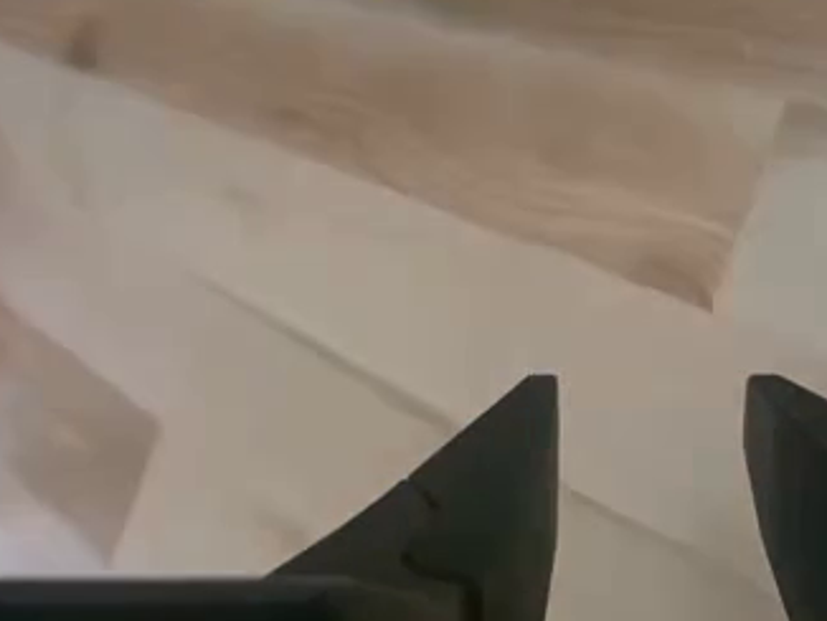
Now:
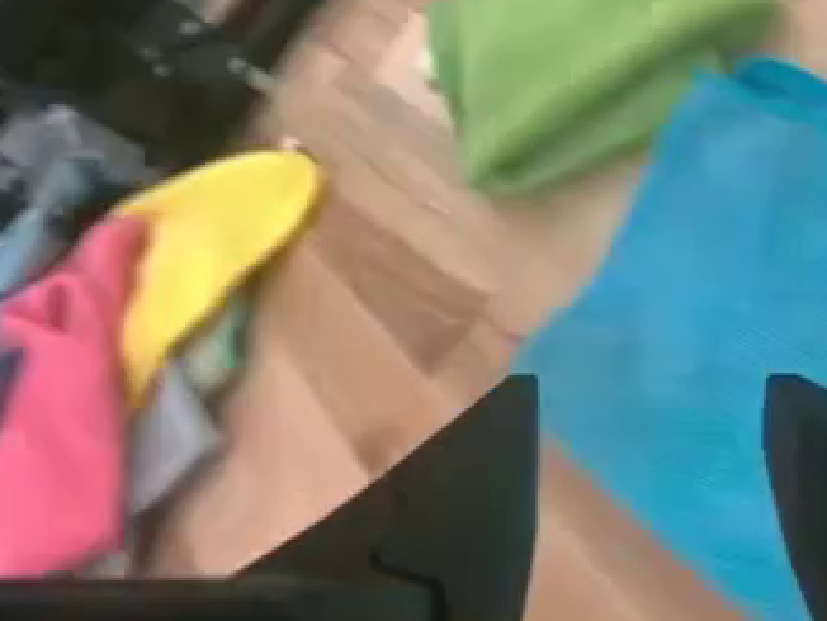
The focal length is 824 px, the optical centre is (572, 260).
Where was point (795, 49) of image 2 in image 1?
out of view
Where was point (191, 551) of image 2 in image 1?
out of view
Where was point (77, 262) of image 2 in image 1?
out of view
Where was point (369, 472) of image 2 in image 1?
[83, 69]
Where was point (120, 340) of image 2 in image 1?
out of view
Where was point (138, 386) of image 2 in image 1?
out of view
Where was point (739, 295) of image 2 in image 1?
out of view
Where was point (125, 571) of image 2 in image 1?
out of view
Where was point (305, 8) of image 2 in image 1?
out of view
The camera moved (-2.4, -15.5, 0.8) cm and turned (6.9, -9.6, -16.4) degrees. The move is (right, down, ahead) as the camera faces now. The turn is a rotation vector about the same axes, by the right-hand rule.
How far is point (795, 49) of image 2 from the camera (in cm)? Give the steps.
Same point in image 1: out of view, so can't triangulate
Depth by eye ≈ 29.2 cm
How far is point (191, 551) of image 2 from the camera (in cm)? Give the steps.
Same point in image 1: out of view, so can't triangulate
Depth by eye ≈ 36.0 cm
